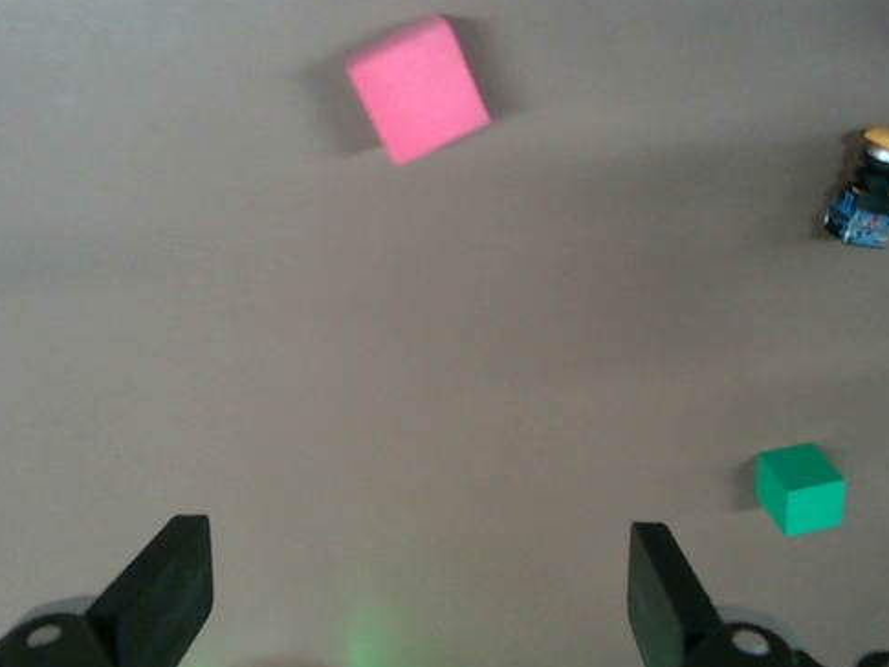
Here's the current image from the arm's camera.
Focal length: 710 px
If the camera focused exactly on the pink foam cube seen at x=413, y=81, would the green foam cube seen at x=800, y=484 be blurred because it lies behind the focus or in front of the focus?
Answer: Behind the focus
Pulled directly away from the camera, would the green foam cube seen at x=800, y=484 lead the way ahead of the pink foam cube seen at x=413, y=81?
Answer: Yes
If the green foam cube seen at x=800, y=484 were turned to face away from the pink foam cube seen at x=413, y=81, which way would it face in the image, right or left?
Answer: Right
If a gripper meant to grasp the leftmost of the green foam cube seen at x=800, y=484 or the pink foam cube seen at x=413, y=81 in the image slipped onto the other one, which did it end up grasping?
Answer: The green foam cube
